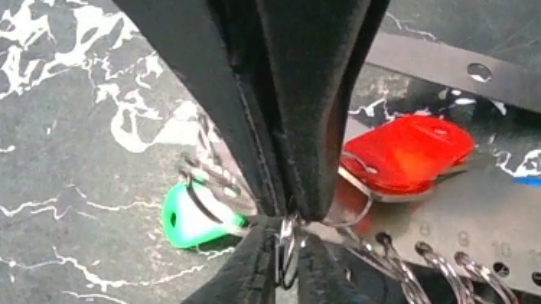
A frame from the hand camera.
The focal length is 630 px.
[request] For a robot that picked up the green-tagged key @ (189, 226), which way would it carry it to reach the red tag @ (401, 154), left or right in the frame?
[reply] right
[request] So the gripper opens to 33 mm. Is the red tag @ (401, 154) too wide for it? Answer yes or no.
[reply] no
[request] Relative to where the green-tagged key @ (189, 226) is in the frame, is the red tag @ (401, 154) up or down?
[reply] up
